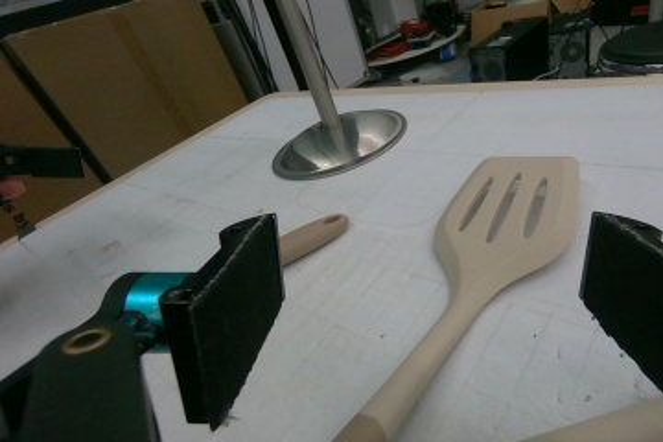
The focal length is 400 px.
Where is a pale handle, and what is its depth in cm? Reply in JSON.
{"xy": [378, 409], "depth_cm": 14.4}
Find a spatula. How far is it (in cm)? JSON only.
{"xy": [505, 227], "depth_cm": 21.9}
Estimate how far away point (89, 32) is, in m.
1.570
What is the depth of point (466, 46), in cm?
295.0
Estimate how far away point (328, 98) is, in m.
0.397
